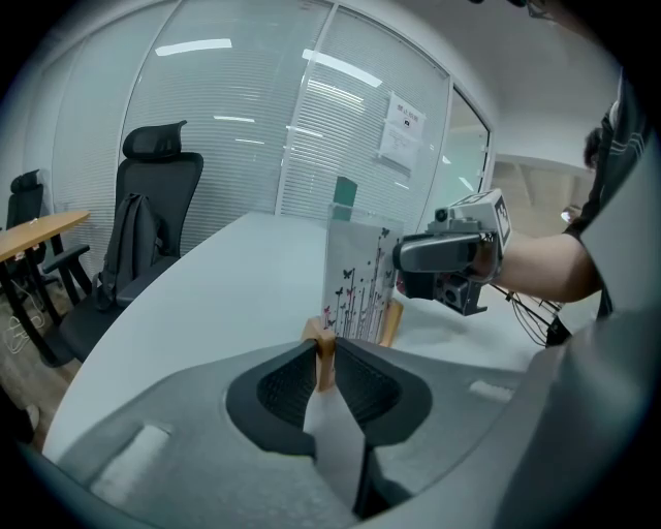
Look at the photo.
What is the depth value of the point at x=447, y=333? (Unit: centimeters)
The distance from the camera to the point at x=447, y=333 is 21.0 cm.

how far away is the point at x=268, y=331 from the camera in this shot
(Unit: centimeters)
From where the picture was taken, the point at x=268, y=331 is about 16.1 cm away.

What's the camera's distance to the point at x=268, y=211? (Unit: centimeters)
Looking through the camera, the point at x=268, y=211 is about 83.6 cm away.

